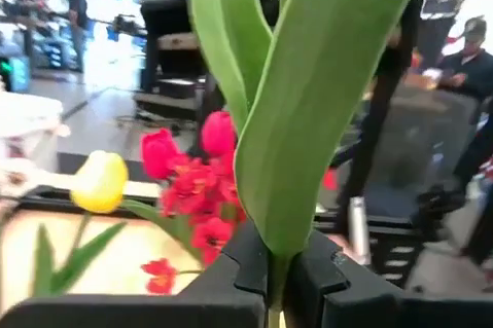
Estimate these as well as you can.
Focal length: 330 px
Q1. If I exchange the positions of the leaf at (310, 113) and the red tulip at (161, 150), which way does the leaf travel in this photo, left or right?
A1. left

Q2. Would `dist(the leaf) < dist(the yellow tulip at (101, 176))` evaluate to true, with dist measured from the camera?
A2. yes

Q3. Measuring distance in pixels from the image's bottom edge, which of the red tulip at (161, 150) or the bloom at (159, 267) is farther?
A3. the red tulip

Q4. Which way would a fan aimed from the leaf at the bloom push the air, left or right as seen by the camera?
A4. left

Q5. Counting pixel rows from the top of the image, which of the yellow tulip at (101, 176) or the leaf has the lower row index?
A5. the leaf

